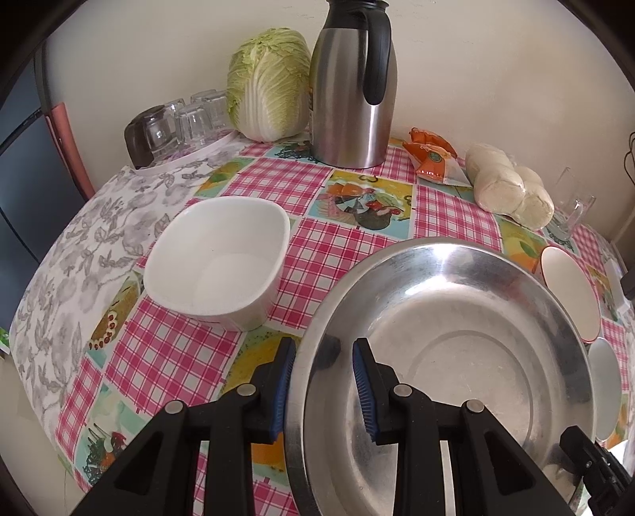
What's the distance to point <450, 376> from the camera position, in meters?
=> Roughly 0.129 meters.
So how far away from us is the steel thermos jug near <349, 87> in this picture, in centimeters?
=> Roughly 23.8 centimeters.
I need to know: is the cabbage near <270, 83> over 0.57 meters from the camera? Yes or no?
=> No.
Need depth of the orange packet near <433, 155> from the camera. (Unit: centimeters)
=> Roughly 29.2 centimeters.
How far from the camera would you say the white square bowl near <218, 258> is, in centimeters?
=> Roughly 22.6 centimeters.
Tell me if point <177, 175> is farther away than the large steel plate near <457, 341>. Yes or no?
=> Yes.
